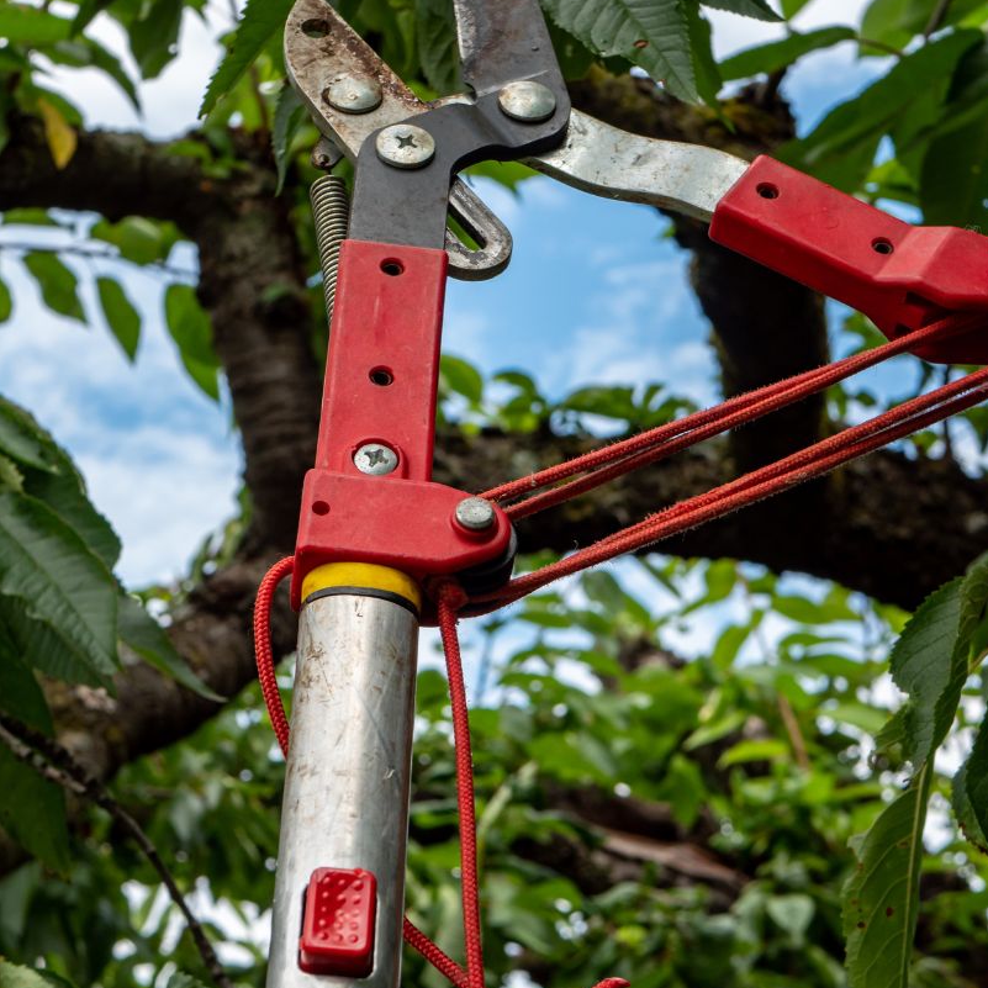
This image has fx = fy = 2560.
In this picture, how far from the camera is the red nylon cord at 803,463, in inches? 27.2
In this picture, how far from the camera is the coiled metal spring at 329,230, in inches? 28.3
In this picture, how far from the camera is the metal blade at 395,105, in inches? 28.0
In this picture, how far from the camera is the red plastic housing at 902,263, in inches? 27.3
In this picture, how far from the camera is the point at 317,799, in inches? 23.7
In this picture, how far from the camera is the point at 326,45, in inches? 28.4
